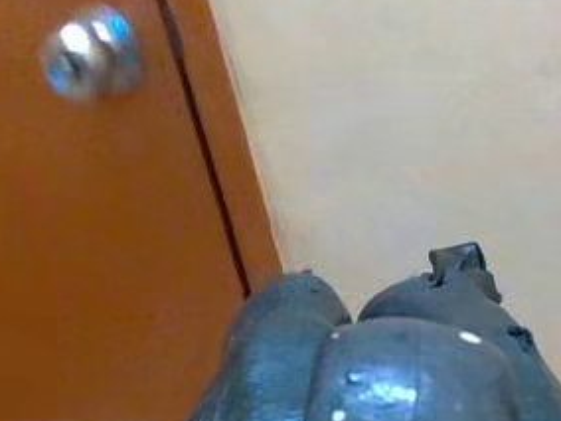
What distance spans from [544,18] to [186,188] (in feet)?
0.930

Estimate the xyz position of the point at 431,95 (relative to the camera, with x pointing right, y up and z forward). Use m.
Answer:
(0.103, 0.077, 0.545)

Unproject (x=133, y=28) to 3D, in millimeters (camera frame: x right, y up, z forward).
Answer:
(-102, 127, 572)

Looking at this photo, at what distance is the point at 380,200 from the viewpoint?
0.593 metres

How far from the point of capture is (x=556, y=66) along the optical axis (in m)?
0.514

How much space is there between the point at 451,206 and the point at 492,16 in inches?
5.41

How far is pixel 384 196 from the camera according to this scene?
59.0cm

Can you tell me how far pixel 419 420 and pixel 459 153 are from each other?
51.6 centimetres

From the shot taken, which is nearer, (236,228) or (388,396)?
(388,396)

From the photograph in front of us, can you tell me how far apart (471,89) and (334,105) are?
0.314 feet

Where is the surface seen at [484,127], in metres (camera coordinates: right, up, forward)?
(0.140, 0.056, 0.544)

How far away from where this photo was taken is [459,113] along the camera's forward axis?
1.789 feet

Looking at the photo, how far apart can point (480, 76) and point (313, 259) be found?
196 mm

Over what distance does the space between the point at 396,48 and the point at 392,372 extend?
0.499 m

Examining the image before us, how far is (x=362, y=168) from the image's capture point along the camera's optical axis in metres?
0.586

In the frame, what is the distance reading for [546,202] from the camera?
554mm

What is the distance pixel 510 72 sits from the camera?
524 millimetres

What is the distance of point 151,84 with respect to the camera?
0.586m

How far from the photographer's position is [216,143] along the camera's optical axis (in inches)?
23.21
